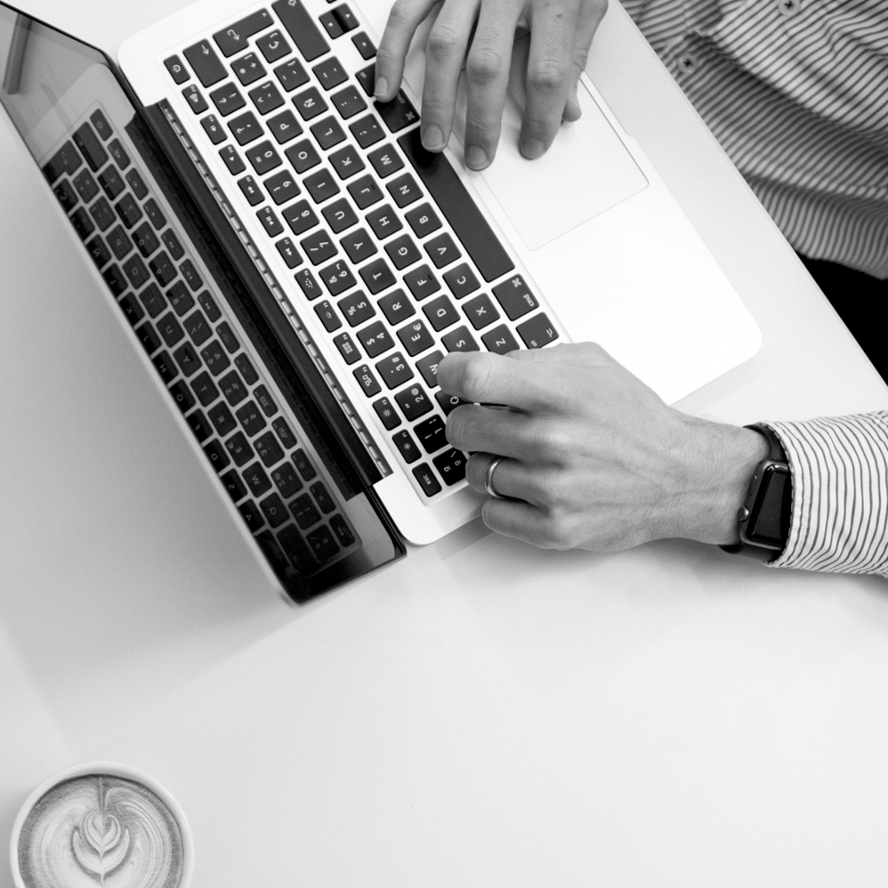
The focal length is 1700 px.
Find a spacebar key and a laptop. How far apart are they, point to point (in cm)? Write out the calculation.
Spacebar key: pixel (458, 207), depth ≈ 90.4 cm
Laptop: pixel (341, 238), depth ≈ 89.4 cm
Gap in the image plane ≈ 6.3 cm
Depth gap = 90.4 − 89.4 = 1.0 cm
Distance = √(gap in the image plane² + depth gap²) = √(6.3² + 1.0²) = 6.4 cm
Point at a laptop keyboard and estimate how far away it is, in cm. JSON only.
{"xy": [357, 216], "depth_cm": 89.6}
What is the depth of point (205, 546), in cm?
89.4
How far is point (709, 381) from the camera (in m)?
0.920
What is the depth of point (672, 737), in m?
0.893
